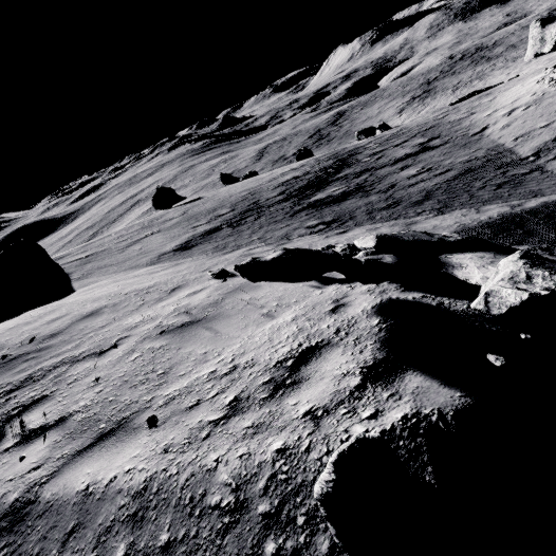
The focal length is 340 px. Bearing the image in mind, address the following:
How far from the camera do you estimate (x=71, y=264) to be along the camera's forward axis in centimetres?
1836

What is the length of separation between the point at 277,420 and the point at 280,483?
0.54 m

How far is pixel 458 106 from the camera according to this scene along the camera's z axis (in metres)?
24.8

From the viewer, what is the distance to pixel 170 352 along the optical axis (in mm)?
5279

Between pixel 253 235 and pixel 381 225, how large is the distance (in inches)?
207

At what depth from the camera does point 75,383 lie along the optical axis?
5179 mm

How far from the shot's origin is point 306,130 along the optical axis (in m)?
77.0

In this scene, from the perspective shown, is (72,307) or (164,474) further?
(72,307)

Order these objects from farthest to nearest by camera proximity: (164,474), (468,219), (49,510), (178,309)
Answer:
1. (468,219)
2. (178,309)
3. (49,510)
4. (164,474)

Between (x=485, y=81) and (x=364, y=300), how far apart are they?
57.4 m

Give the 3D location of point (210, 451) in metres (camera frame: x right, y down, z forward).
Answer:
(-0.50, 1.30, 2.61)

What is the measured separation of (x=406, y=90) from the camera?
224 ft

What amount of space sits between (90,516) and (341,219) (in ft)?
38.1

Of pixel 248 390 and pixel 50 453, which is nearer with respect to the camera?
pixel 248 390

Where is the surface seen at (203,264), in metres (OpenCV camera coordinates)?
(-2.42, -0.45, 11.01)

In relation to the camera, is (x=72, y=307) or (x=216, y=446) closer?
(x=216, y=446)

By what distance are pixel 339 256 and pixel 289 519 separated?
2.89 metres

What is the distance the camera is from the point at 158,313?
730 cm

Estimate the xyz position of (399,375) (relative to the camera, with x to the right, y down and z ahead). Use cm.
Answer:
(93, 75, 262)

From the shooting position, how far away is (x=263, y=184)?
75.0 ft

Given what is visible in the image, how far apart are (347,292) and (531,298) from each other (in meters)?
3.19

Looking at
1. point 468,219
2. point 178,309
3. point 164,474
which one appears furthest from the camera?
point 468,219

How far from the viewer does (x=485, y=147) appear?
49.3ft
